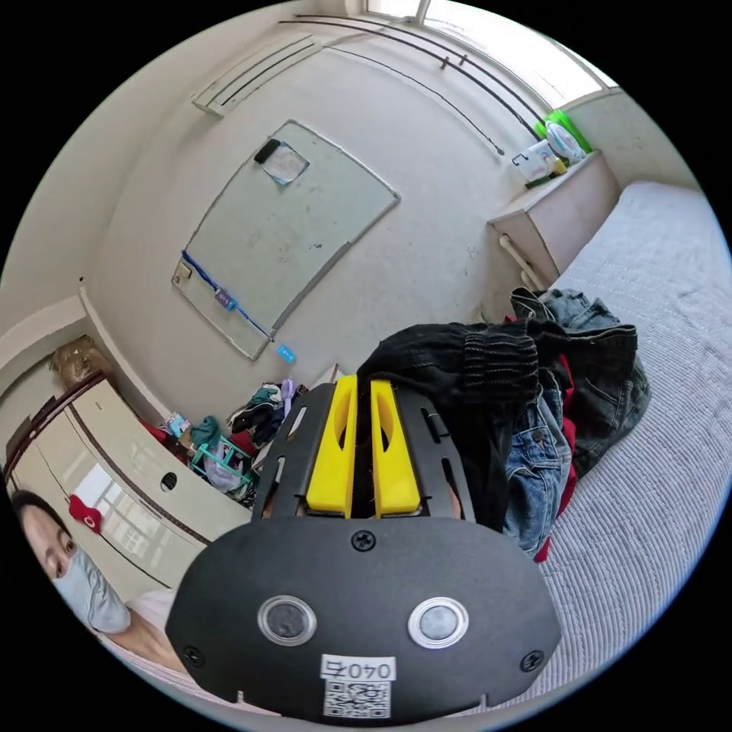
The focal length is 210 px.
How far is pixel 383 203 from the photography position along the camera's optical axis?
0.86 m

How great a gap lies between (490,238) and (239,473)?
7.518 ft

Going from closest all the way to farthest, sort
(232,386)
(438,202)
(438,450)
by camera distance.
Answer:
(438,450) < (438,202) < (232,386)

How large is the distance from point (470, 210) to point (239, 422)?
163.6 centimetres

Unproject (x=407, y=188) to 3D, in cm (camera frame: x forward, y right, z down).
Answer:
(82.6, 20.1, -92.3)

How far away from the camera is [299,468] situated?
67mm

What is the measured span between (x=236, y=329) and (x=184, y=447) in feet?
3.67

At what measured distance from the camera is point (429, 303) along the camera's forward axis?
1.06 m

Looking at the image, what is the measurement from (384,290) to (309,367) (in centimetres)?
59.2

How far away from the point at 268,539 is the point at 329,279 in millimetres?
1104

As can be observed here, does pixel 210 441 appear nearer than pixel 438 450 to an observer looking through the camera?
No

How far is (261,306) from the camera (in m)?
1.05

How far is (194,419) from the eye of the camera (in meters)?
1.40

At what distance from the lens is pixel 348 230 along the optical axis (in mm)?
910

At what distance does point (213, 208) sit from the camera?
0.80m

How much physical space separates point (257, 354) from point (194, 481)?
1113 mm

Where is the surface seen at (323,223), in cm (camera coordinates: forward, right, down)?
(88.9, -21.5, -73.7)

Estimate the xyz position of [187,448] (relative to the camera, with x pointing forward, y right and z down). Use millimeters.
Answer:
(1277, -1435, 601)

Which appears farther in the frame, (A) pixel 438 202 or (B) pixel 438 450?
(A) pixel 438 202

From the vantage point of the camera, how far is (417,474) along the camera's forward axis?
6.6cm

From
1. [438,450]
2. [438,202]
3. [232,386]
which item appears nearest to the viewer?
[438,450]

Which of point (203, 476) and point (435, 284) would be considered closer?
point (435, 284)

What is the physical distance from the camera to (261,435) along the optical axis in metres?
1.01
